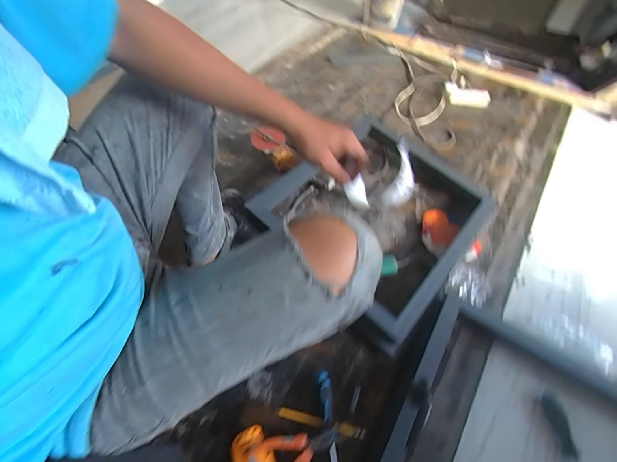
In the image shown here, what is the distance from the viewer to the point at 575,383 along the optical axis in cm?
62.1

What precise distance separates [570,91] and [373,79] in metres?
0.899

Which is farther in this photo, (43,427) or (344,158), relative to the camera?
(344,158)

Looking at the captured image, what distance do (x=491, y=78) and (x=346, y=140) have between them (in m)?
1.311

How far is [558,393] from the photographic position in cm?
61.4

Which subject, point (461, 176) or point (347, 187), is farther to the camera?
point (461, 176)

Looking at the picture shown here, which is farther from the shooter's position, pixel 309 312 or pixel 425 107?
pixel 425 107

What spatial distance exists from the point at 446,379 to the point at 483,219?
433 millimetres

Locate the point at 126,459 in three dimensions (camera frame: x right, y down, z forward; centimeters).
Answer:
(-19.9, 24.9, 32.1)

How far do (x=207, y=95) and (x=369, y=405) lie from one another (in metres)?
0.638

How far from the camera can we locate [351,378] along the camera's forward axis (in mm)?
635

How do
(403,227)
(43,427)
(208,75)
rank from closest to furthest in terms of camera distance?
(43,427), (208,75), (403,227)

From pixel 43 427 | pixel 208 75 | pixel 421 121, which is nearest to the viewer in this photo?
pixel 43 427

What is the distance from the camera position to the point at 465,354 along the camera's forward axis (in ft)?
2.160

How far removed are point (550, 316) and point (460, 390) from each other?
30.7 cm

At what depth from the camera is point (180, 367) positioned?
295 mm

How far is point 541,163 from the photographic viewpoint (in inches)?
42.22

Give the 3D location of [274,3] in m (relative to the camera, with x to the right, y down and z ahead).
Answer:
(-0.239, -1.598, 2.070)

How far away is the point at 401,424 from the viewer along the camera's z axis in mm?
553

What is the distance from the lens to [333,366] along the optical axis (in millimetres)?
646

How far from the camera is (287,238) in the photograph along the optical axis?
311 mm

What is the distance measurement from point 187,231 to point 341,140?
41.8 centimetres

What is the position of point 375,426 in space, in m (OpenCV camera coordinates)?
(0.133, 0.389, 0.587)
